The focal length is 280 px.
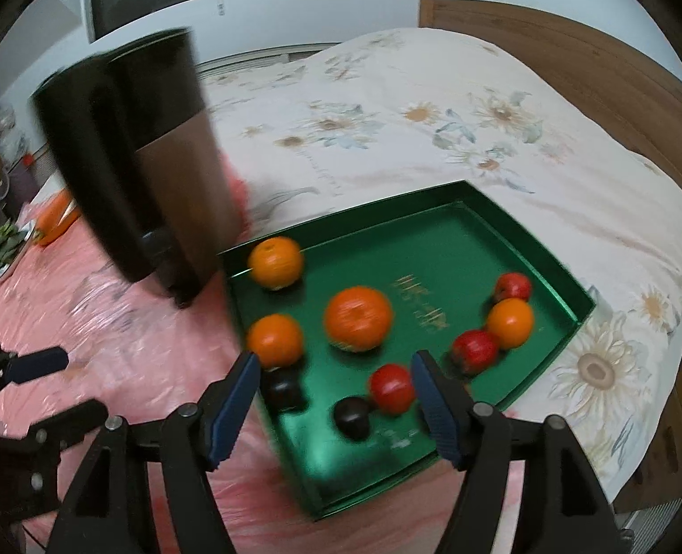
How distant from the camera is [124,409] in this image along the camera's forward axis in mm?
148

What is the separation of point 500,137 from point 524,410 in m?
0.490

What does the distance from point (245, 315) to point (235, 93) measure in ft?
2.775

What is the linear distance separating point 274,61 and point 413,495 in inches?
82.73

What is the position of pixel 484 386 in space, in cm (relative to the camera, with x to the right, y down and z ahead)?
(10.9, 8.3, 17.6)

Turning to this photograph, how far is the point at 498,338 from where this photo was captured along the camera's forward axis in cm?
17.7

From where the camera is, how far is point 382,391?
0.509 feet

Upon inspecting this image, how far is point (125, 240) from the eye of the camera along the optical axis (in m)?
0.123

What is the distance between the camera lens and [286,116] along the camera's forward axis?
1.656ft

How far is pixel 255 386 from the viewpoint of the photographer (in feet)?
0.331

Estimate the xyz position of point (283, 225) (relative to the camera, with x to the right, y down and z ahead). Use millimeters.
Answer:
(-62, -56, 288)

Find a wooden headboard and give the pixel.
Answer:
(566, 50)

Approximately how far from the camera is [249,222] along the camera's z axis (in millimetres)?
298

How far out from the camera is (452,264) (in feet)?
0.841

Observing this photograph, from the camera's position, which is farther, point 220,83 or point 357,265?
point 220,83

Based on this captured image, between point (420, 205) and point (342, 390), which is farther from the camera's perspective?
point (420, 205)

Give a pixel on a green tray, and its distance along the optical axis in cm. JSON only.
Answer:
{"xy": [544, 255], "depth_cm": 23.4}

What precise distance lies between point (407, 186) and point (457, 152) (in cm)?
16.4
